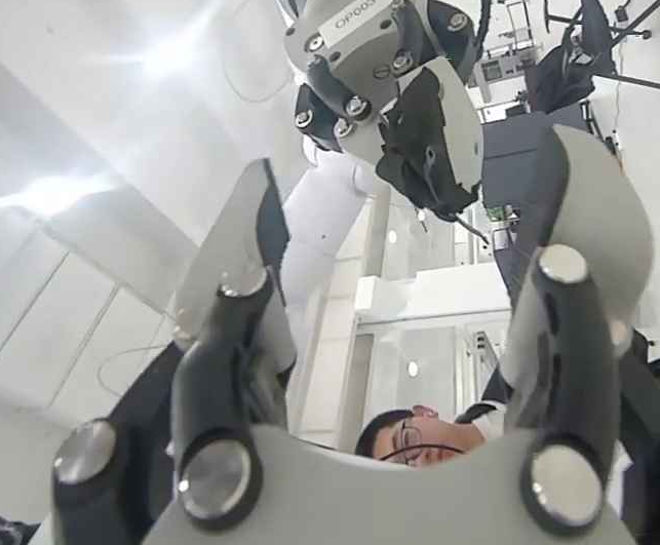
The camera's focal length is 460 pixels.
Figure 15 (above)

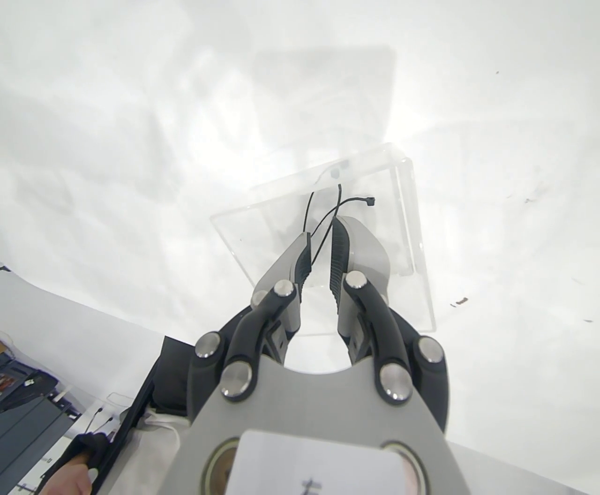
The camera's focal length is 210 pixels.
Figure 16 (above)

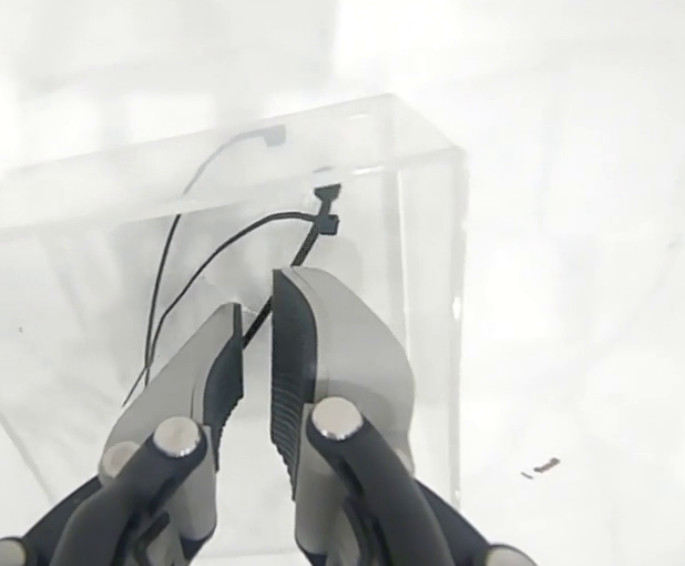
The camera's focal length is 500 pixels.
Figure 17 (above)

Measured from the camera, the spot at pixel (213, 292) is 13 cm away.
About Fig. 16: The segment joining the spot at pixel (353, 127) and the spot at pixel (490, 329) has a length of 17 cm.
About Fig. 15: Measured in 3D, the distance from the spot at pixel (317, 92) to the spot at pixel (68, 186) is 501 cm.
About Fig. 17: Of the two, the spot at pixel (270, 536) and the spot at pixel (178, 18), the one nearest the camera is the spot at pixel (178, 18).
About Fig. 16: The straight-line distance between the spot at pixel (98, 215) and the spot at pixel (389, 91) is 24 cm.
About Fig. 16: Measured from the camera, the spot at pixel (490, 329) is 16 cm away.
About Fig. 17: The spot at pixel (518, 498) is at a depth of 18 cm.
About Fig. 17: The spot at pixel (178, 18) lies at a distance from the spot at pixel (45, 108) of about 4 cm.
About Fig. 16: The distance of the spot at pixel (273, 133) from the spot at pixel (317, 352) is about 21 cm.
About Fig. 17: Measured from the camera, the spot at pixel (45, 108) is 10 cm away.
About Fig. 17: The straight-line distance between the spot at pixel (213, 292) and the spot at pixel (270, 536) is 11 cm.
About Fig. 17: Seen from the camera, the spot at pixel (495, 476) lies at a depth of 17 cm.
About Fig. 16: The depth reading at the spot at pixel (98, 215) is 18 cm.
